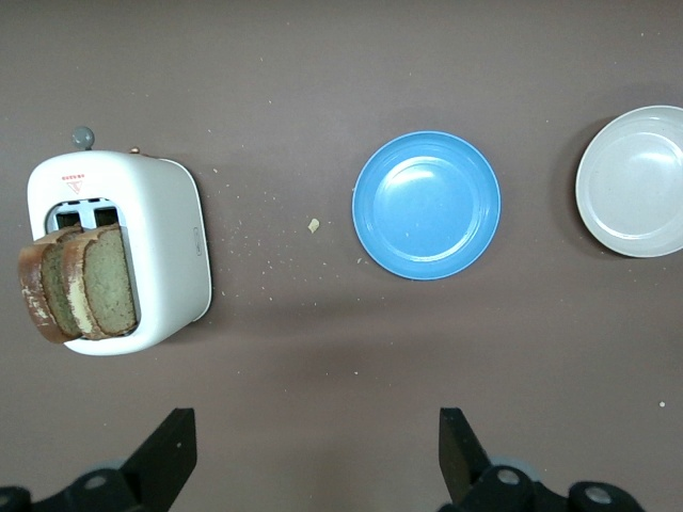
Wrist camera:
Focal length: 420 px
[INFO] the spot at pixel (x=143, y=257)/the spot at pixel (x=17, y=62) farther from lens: spot at pixel (x=17, y=62)
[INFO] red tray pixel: not in view
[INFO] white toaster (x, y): (x=159, y=256)
